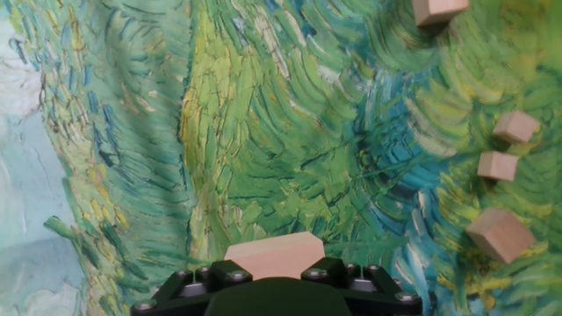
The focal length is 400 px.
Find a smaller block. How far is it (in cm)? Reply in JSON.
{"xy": [515, 126], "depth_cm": 30.9}
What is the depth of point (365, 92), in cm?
32.5
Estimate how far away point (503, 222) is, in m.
0.300
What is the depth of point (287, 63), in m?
0.323
